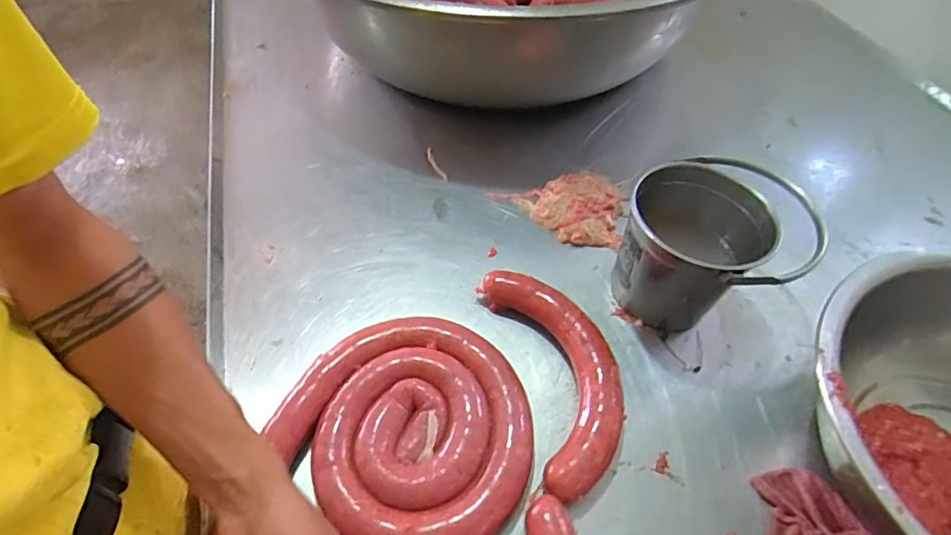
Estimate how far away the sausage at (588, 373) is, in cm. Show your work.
Edge pixels: (500, 270), (579, 500)
True size ≈ 24.3 cm
Size in pixels = sqrt((579 - 500)^2 + (500 - 270)^2) = 243 px
Focal length ≈ 550 px
Distance from the camera = focal length * true size / size in pixels = 550 * 24.3 / 243 = 55.0 cm
